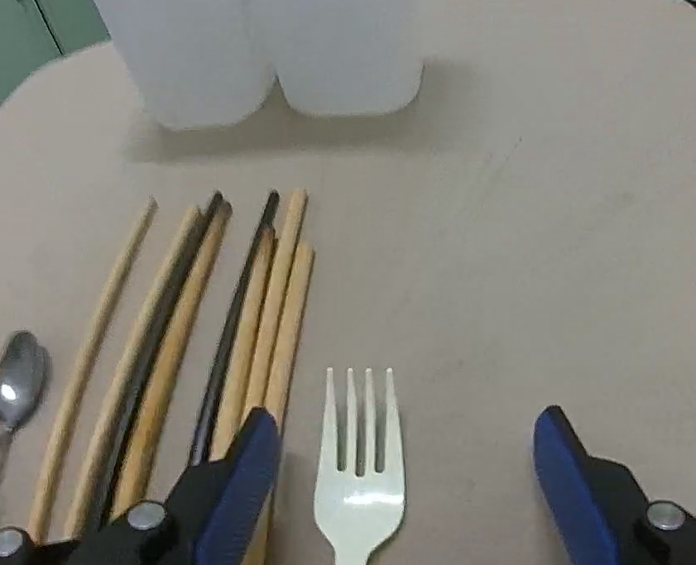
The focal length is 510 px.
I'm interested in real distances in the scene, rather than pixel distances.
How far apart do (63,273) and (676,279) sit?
0.812 ft

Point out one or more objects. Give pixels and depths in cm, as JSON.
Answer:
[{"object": "beige cloth-covered table", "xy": [611, 214], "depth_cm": 16.6}, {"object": "cream plastic fork", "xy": [358, 497], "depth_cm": 12.6}]

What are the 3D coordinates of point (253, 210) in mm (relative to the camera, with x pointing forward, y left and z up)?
(201, 38, 29)

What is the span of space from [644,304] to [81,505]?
193 millimetres

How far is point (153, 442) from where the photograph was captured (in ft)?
0.485

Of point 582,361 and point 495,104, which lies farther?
point 495,104

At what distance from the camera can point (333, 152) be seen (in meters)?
0.214

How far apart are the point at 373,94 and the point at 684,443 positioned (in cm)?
18.4

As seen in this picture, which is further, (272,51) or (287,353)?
(272,51)

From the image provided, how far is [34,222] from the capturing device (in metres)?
0.236

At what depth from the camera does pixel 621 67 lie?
22.1 centimetres

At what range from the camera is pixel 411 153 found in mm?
204

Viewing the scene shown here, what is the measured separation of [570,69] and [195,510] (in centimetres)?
25.0

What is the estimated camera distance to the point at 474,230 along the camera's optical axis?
17.4 cm

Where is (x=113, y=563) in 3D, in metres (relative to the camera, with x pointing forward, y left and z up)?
(0.066, 0.039, -0.044)

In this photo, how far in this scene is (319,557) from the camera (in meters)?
0.120

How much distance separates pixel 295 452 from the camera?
5.49 inches
